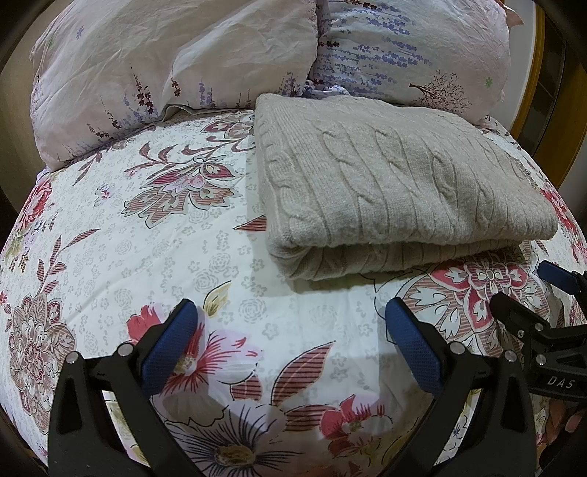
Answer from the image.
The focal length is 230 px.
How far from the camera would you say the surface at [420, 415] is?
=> 71 mm.
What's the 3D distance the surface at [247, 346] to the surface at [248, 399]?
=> 24 mm.
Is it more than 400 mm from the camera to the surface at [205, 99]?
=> No.
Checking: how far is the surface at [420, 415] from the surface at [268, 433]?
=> 71 mm.
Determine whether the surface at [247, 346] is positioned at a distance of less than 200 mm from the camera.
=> Yes.
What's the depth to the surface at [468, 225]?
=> 102 mm.
